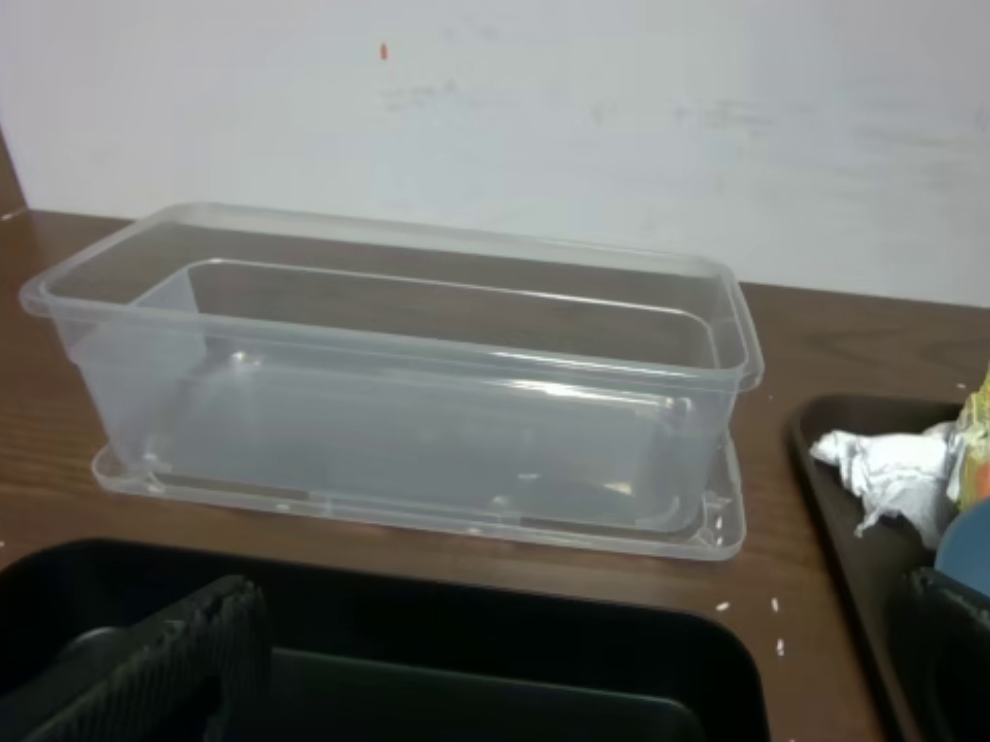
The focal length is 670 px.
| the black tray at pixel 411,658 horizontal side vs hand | Left |
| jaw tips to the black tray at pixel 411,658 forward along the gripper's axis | 114mm |
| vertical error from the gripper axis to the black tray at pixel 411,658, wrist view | Down by 143mm |
